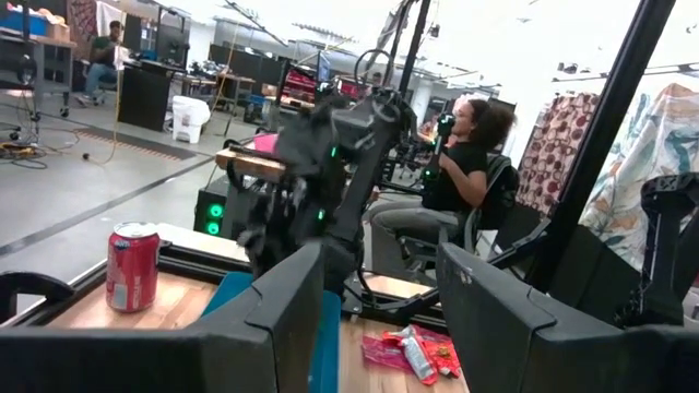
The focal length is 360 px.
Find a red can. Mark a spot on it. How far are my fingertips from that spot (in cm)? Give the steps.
Where the fingertips would meet: at (384, 261), depth: about 11.0 cm
Red can: at (134, 239), depth: about 49.3 cm
Ahead = object depth - fingertip depth = 49.3 - 11.0 = 38.3 cm
Right of the fingertips: about -31.5 cm
Down from the fingertips: about 3.7 cm
Total distance = sqrt(ahead^2 + right^2 + down^2) = sqrt(38.3^2 + (-31.5)^2 + 3.7^2) = 49.7 cm
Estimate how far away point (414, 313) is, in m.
0.657
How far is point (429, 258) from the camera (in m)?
2.195
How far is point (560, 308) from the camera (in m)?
0.066
